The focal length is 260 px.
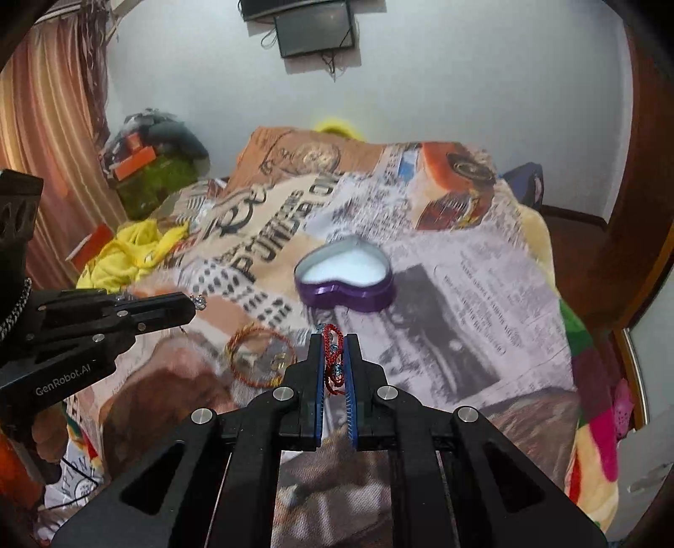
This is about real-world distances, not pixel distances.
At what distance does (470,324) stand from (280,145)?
0.662 metres

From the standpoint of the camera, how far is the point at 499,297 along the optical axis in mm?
235

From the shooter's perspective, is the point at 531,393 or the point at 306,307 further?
the point at 306,307

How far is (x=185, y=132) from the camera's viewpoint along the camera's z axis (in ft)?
4.317

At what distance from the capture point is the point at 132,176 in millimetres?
1189

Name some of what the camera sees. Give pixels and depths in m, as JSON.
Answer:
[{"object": "newspaper-print blanket", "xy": [484, 303], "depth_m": 0.233}]

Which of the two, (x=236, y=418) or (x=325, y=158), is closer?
(x=236, y=418)

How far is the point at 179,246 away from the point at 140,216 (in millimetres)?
1501

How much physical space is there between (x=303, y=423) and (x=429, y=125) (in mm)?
1520

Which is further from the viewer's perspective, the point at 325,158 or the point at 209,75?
the point at 209,75

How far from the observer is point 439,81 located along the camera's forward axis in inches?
38.42

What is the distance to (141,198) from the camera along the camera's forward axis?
132.2 cm

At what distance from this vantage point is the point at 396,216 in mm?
372

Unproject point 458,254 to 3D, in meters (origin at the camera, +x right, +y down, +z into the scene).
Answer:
(0.162, -0.030, 0.293)

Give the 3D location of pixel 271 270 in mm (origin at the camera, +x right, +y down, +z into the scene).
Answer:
(-70, -10, 314)

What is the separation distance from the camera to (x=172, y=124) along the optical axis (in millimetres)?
1237

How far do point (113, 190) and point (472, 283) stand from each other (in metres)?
2.027

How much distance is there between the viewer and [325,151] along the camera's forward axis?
2.097 feet
